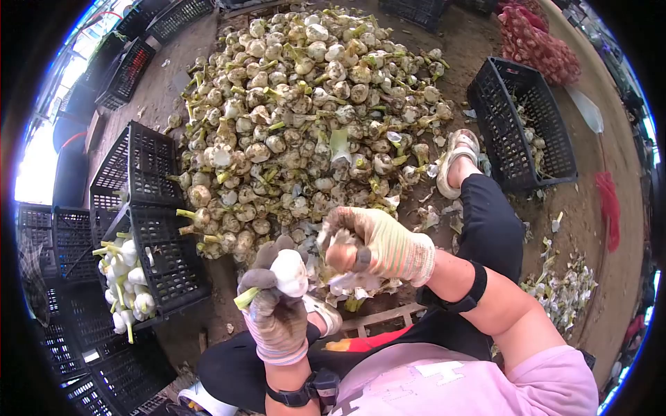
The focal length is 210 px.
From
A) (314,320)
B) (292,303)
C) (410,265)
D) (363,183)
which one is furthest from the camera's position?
(363,183)

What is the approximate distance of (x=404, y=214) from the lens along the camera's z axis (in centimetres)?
61.5

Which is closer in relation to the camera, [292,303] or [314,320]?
[292,303]

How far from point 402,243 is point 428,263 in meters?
0.037

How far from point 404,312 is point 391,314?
0.135 feet

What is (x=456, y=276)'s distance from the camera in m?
0.209

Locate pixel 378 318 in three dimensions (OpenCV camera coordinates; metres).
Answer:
(0.113, 0.297, 0.570)

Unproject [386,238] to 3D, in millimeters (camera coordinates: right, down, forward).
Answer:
(47, 22, 212)

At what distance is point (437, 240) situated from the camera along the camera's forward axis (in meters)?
0.612

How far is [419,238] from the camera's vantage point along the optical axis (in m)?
0.230

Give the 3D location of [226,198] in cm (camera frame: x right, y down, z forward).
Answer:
(-30.7, -4.9, 52.0)

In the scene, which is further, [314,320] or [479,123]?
[479,123]

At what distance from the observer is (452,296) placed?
8.69 inches

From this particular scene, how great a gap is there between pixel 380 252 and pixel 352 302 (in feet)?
1.468

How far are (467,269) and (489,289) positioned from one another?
4.5 centimetres

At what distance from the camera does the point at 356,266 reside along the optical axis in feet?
0.644

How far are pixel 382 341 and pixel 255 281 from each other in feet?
1.191

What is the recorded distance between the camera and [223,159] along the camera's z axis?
0.440m

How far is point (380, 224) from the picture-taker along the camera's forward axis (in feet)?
0.713

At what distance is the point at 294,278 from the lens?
193 millimetres

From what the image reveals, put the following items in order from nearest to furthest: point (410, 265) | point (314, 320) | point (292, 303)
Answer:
point (410, 265) → point (292, 303) → point (314, 320)

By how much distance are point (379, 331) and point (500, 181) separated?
667mm
